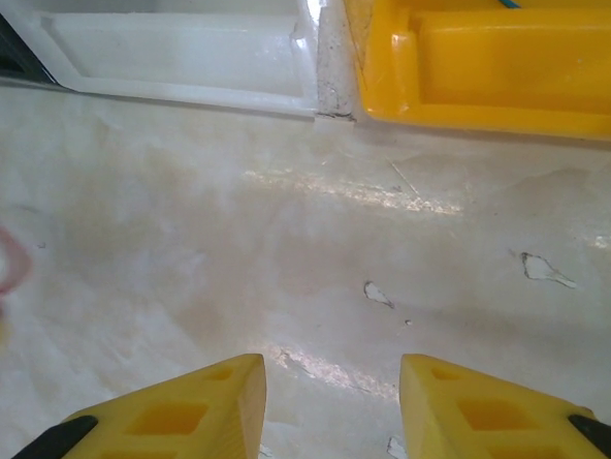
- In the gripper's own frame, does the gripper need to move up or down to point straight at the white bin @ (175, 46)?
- up
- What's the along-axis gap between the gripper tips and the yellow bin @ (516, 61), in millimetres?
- 18 millimetres
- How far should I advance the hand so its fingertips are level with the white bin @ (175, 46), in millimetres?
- 59 millimetres
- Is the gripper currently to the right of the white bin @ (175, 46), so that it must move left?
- yes
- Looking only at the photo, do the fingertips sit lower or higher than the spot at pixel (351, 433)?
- higher
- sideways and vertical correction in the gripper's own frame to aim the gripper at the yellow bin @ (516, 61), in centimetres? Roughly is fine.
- right: 4 centimetres, then up: 7 centimetres
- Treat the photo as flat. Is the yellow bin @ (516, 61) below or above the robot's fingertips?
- above
